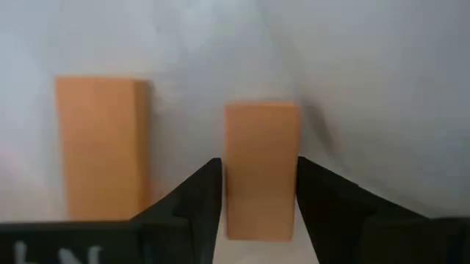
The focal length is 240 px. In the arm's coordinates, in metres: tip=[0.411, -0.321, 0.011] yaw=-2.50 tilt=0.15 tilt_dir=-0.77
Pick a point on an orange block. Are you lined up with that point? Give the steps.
Orange block: at (261, 169)
Going straight down, the gripper lands at: (257, 172)
Gap right in the image ≈ 0.002 m
Gap up in the image ≈ 0.004 m
Image right, in the arm's axes = (cos(yaw), sin(yaw)) = (cos(-2.50), sin(-2.50)) = (-0.801, -0.598)
Image up, in the arm's axes = (-sin(yaw), cos(yaw)) = (0.598, -0.801)
Move = gap right · image right + gap up · image up = 0.002 · (-0.801, -0.598) + 0.004 · (0.598, -0.801) = (0.001, -0.004) m
Goal = tip + move = (0.411, -0.321) + (0.001, -0.004) = (0.412, -0.325) m
Length of the move = √(0.001² + (-0.004)²) = 0.004 m
Lined up (within 0.02 m)? 0.004 < 0.02, so yes
